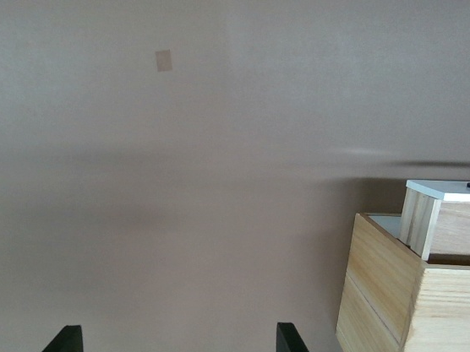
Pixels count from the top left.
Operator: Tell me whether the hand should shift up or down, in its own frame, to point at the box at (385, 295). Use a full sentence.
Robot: For pointing at the box at (385, 295), the required vertical shift in the tool frame is down.
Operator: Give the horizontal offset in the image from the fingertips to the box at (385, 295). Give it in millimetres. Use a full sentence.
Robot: Compared with the fingertips, the box at (385, 295) sits off to the side by 265 mm right.
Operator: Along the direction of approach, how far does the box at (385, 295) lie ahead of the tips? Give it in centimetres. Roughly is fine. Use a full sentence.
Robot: Counting only the direction the gripper points, the box at (385, 295) is ahead of the jaw tips by 28 cm.
